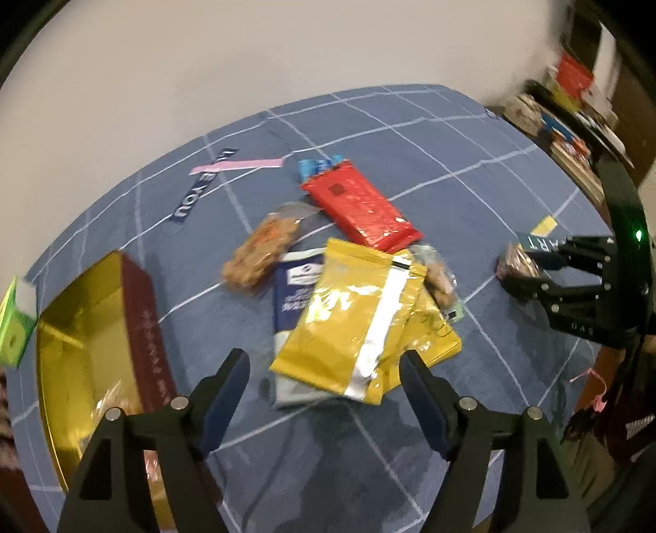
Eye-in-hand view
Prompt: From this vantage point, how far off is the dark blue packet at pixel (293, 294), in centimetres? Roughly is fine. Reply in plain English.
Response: From the viewpoint of this photo, the dark blue packet at pixel (293, 294) is 18 cm away.

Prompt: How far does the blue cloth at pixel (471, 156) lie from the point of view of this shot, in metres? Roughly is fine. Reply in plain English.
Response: The camera sees the blue cloth at pixel (471, 156) at a depth of 0.29 m.

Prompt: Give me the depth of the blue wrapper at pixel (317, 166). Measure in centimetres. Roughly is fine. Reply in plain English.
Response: The distance between the lens and the blue wrapper at pixel (317, 166) is 24 cm.

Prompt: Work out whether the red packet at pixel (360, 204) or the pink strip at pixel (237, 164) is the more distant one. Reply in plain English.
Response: Comparing the pink strip at pixel (237, 164) and the red packet at pixel (360, 204), the more distant object is the pink strip.

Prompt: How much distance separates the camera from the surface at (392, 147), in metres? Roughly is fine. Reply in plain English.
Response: Looking through the camera, the surface at (392, 147) is about 0.29 m away.

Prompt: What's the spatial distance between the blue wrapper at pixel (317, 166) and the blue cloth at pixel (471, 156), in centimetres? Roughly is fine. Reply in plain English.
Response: The straight-line distance between the blue wrapper at pixel (317, 166) and the blue cloth at pixel (471, 156) is 24 cm.

